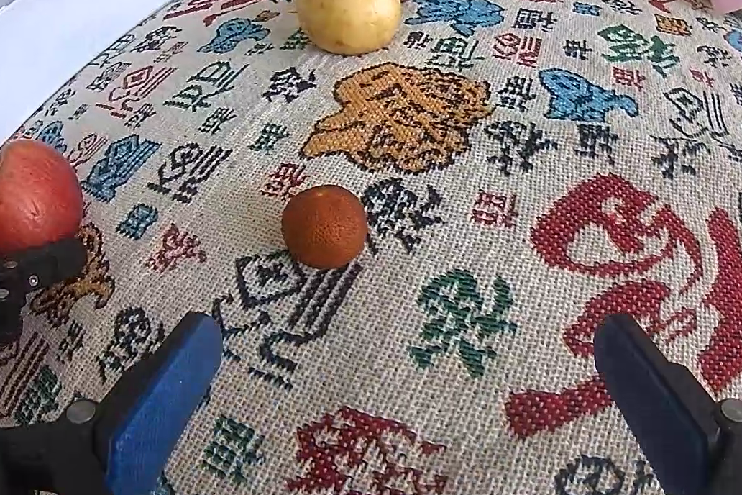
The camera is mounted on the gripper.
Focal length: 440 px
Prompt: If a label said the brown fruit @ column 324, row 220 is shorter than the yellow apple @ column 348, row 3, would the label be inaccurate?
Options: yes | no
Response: no

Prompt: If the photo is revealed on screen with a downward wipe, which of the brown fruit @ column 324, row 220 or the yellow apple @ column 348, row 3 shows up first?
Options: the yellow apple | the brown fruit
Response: the yellow apple

